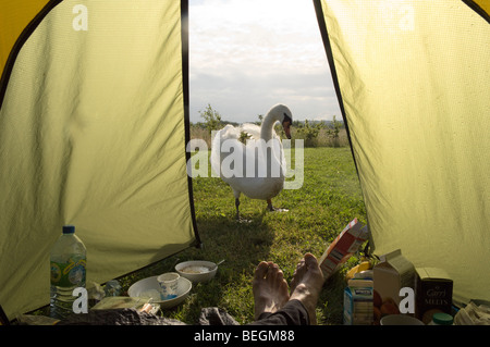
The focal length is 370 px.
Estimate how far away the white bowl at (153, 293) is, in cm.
221.1
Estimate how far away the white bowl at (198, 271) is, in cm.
244.2
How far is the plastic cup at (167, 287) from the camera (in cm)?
208.2
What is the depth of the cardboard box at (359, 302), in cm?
170.1
